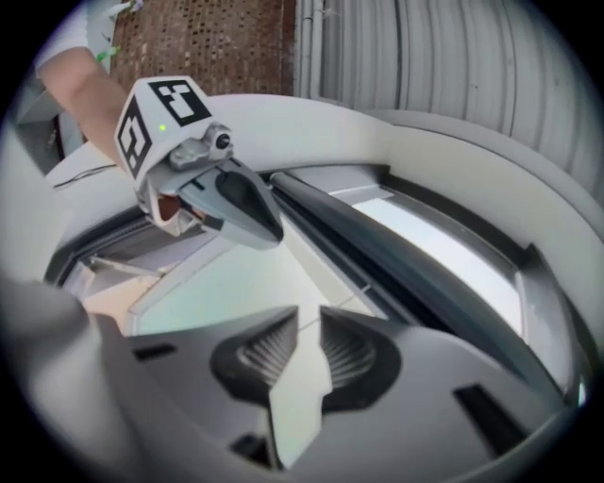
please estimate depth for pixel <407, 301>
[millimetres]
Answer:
126
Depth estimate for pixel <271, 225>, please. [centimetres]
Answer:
14
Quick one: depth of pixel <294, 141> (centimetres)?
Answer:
45
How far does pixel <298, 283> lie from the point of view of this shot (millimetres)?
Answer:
298
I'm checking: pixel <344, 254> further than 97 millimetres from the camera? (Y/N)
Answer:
Y
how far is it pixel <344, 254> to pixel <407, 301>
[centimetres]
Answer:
10
